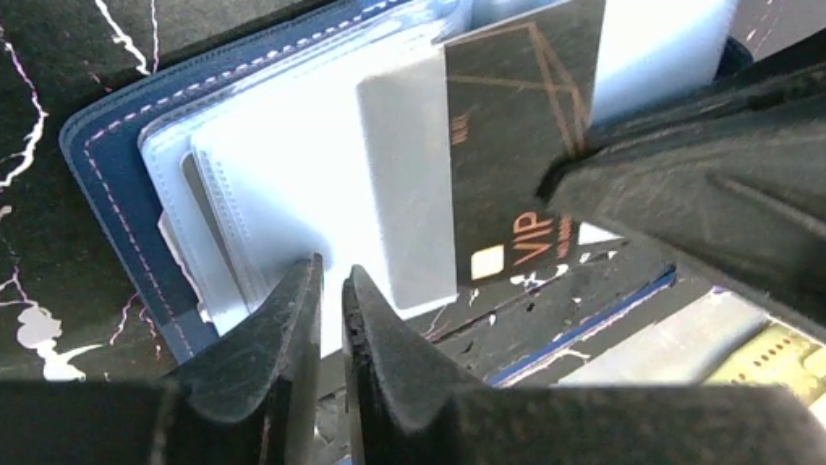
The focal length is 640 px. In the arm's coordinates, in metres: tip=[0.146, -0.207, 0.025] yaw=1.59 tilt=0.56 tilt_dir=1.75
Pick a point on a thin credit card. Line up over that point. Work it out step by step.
Thin credit card: at (519, 73)
Going straight down, the gripper lands at: (328, 270)
Error right in the picture ≈ 0.044 m
Error up in the picture ≈ 0.042 m
Picture right, in the arm's axes = (cos(yaw), sin(yaw)) = (cos(1.59), sin(1.59)) = (-0.019, 1.000)
Picture up, in the arm's axes = (-sin(yaw), cos(yaw)) = (-1.000, -0.019)
Move = error right · picture right + error up · picture up = 0.044 · (-0.019, 1.000) + 0.042 · (-1.000, -0.019) = (-0.043, 0.043) m
New position = tip + move = (0.146, -0.207) + (-0.043, 0.043) = (0.103, -0.164) m
Distance to move = √((-0.043)² + 0.043²) = 0.061 m
Lined up already (within 0.02 m)? 0.061 ≥ 0.02, so no
